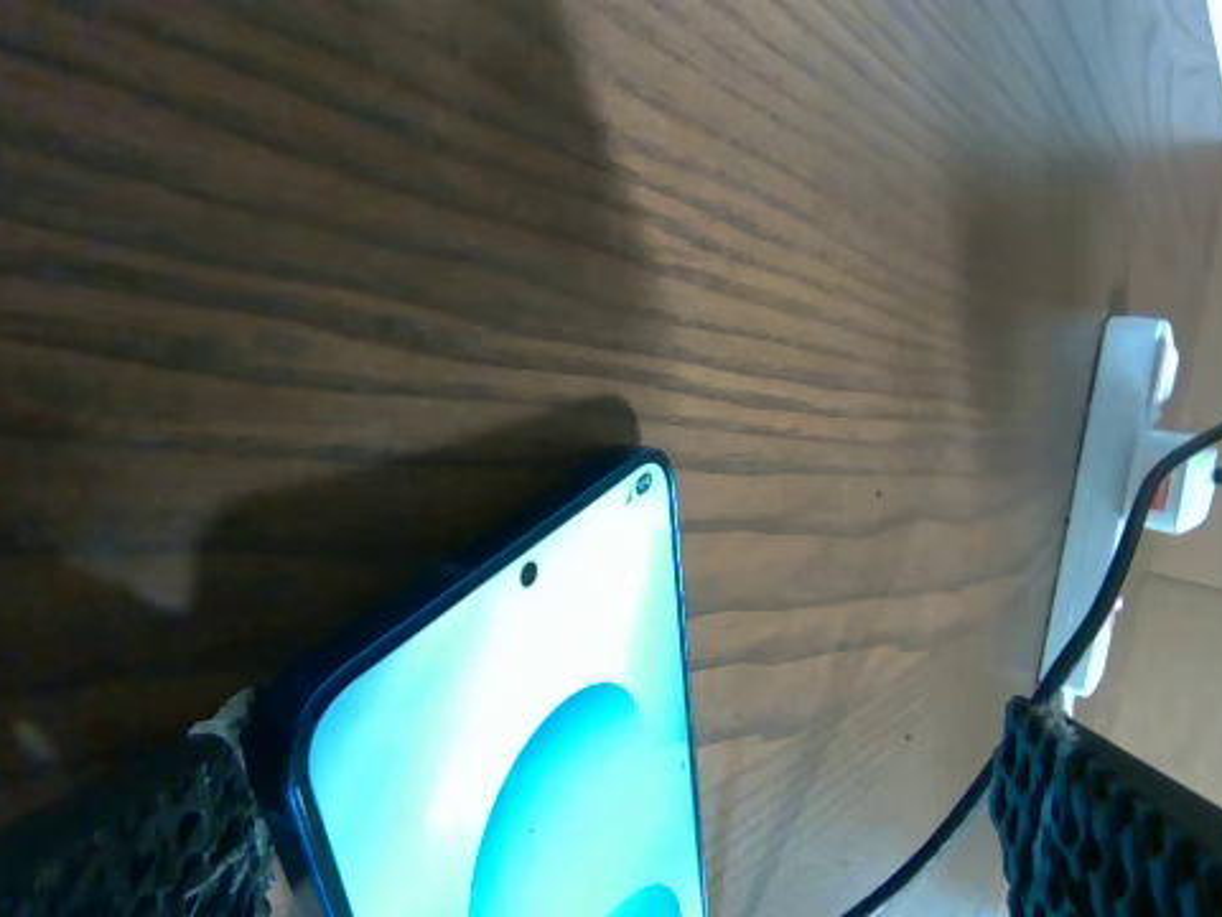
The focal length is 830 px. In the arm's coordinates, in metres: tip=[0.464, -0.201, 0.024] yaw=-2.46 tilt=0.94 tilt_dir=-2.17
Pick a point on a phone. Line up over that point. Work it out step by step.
Phone: at (495, 760)
Spot straight below the gripper: (510, 692)
Offset right in the picture ≈ -0.003 m
Offset up in the picture ≈ -0.007 m
Picture right, in the arm's axes = (cos(yaw), sin(yaw)) = (cos(-2.46), sin(-2.46)) = (-0.777, -0.630)
Picture up, in the arm's axes = (-sin(yaw), cos(yaw)) = (0.630, -0.777)
Move = offset right × picture right + offset up × picture up = -0.003 × (-0.777, -0.630) + (-0.007) × (0.630, -0.777) = (-0.002, 0.007) m
Target = tip + move = (0.464, -0.201) + (-0.002, 0.007) = (0.462, -0.194) m
Length of the move = √((-0.002)² + 0.007²) = 0.007 m
Lined up before moving (within 0.02 m)? 0.007 < 0.02, so yes
